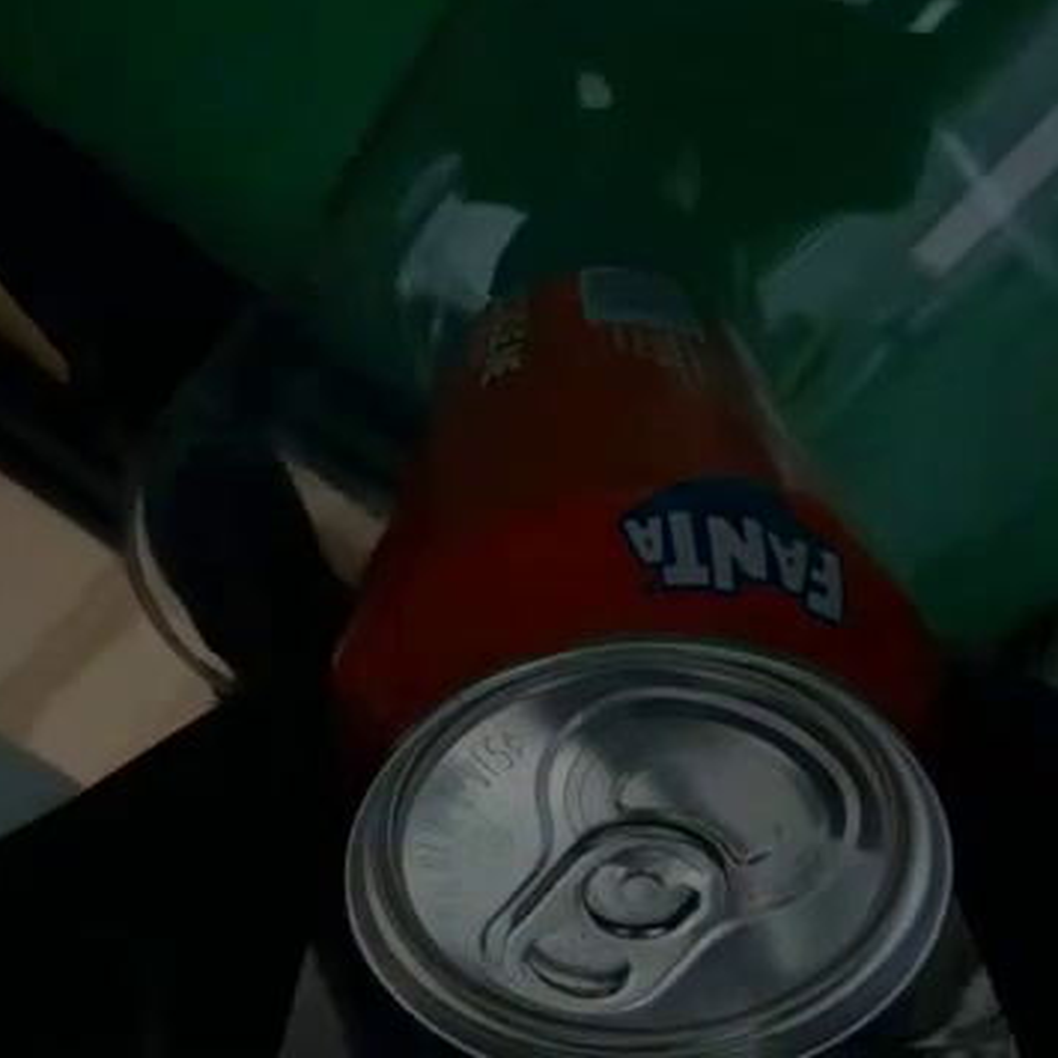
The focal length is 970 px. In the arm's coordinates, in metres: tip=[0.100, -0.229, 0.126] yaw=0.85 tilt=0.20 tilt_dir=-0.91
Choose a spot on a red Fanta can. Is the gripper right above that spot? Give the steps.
Red Fanta can: at (645, 776)
Going straight down, the gripper lands at: (606, 698)
Error right in the image: about 0.001 m
Error up in the image: about 0.012 m, ignoring height (the point only appears below the landing spot because of the viewpoint)
Image right, in the arm's axes = (cos(yaw), sin(yaw)) = (cos(0.85), sin(0.85)) = (0.660, 0.751)
Image up, in the arm's axes = (-sin(yaw), cos(yaw)) = (-0.751, 0.660)
Move = error right * image right + error up * image up = 0.001 * (0.660, 0.751) + 0.012 * (-0.751, 0.660) = (-0.008, 0.009) m
Target = tip + move = (0.100, -0.229) + (-0.008, 0.009) = (0.092, -0.220) m
Length of the move = sqrt((-0.008)^2 + 0.009^2) = 0.012 m
Lined up (within 0.02 m)? 0.012 < 0.02, so yes
